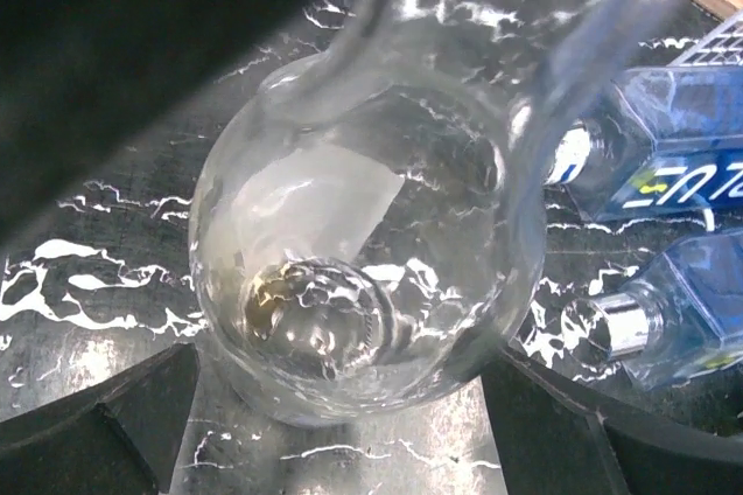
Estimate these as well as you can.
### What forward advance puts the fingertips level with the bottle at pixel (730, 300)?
0.059 metres ahead.

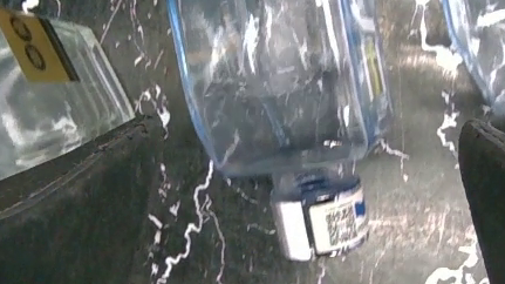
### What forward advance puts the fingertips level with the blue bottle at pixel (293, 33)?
0.026 metres ahead.

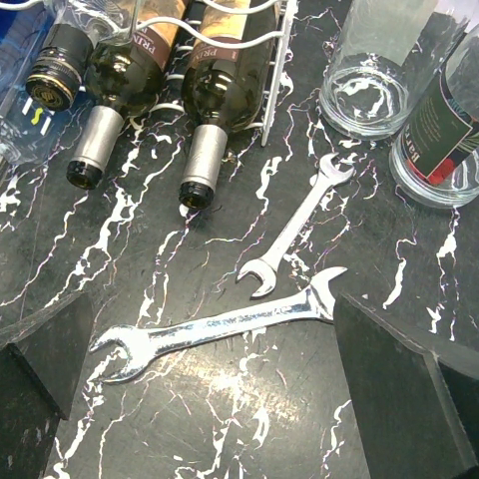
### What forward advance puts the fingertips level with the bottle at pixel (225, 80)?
0.262 metres ahead.

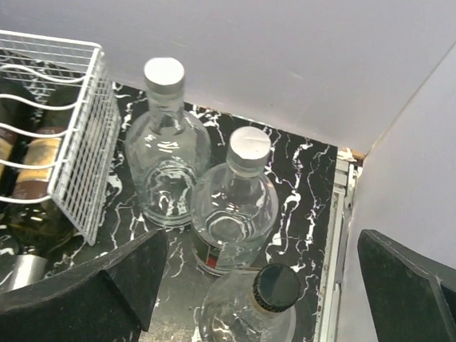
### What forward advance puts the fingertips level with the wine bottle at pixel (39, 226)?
0.135 metres ahead.

